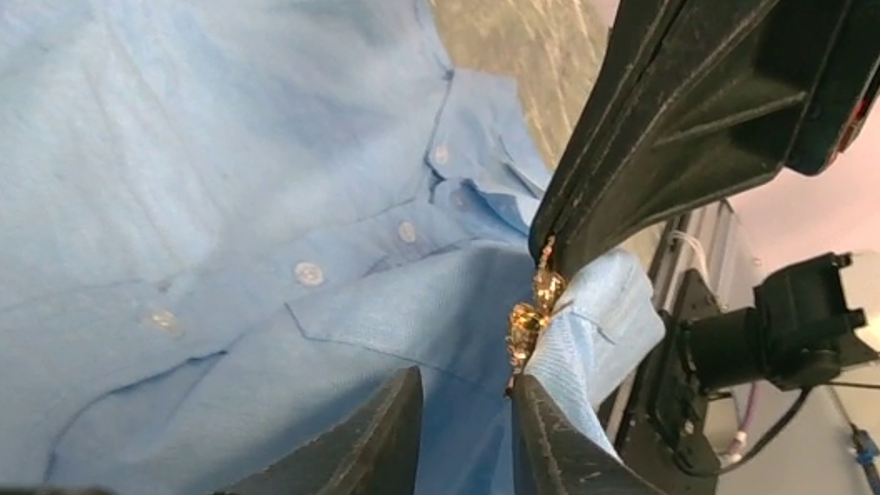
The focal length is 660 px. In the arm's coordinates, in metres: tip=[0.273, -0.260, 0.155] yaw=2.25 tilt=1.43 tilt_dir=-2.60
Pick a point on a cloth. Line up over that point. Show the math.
Cloth: at (247, 204)
Spot straight below the gripper: (230, 467)
Offset right in the picture ≈ -0.016 m, ignoring height (the point only appears right of the landing spot because of the viewpoint)
Offset up in the picture ≈ 0.099 m
Picture right, in the arm's axes = (cos(yaw), sin(yaw)) = (cos(2.25), sin(2.25)) = (-0.628, 0.778)
Picture up, in the arm's axes = (-sin(yaw), cos(yaw)) = (-0.778, -0.628)
Move = offset right * picture right + offset up * picture up = -0.016 * (-0.628, 0.778) + 0.099 * (-0.778, -0.628) = (-0.067, -0.075) m
New position = tip + move = (0.273, -0.260) + (-0.067, -0.075) = (0.206, -0.335) m
Length of the move = sqrt((-0.067)^2 + (-0.075)^2) = 0.101 m
Already lined up (within 0.02 m)? 0.101 >= 0.02, so no
